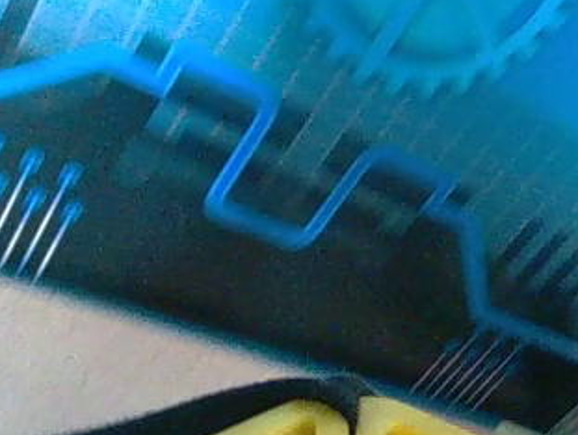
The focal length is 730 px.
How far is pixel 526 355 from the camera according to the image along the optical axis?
38.06 inches

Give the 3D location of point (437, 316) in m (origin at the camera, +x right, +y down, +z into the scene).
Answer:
(0.186, 0.123, 0.899)

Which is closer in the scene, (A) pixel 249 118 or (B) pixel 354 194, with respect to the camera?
(A) pixel 249 118

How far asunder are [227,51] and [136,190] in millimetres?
174

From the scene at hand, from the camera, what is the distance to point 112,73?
2.137 feet

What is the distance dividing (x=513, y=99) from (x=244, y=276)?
34.8cm

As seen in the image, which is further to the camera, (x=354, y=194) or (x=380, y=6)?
(x=354, y=194)

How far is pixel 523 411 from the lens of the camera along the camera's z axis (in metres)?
1.04

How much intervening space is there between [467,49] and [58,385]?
19.36 inches

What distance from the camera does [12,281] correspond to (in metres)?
0.74

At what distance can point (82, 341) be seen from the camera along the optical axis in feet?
2.40

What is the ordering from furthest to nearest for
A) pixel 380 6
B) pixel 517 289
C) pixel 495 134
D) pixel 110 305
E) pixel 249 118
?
pixel 517 289
pixel 110 305
pixel 495 134
pixel 249 118
pixel 380 6

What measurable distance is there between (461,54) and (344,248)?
0.25 metres

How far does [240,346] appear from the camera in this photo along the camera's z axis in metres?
0.85

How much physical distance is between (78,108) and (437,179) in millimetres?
370

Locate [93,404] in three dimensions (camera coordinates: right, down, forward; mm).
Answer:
(-177, 169, 685)

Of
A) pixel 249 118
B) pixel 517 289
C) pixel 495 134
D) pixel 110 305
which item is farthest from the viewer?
pixel 517 289

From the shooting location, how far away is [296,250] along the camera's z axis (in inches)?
31.68

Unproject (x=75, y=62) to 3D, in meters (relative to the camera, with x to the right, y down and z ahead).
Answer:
(-0.186, -0.137, 0.640)

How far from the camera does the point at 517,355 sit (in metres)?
0.96

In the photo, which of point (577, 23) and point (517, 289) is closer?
point (577, 23)

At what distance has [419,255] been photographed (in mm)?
832

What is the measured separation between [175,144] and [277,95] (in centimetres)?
10.9
